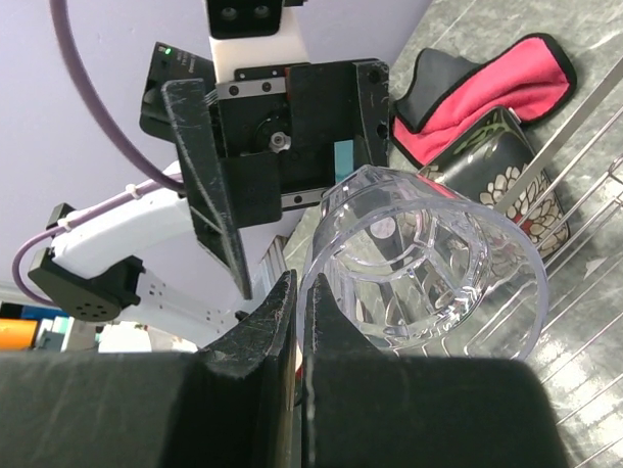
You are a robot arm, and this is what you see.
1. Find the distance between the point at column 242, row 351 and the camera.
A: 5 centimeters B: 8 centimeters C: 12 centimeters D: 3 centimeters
B
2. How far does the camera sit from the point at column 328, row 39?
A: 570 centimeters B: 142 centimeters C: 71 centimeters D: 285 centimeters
C
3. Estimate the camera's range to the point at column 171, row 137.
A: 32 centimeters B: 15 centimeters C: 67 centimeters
A
